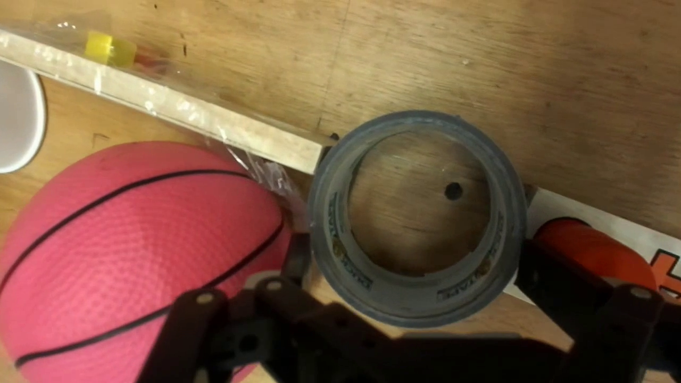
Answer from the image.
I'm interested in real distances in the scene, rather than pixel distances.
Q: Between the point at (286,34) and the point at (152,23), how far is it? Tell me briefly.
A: ~8.3 cm
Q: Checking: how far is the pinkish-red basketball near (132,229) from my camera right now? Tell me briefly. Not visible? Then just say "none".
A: Depth: 13.0 cm.
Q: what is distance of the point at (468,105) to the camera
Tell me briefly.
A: It's roughly 19.4 cm from the lens.
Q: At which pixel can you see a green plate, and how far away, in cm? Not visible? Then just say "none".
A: none
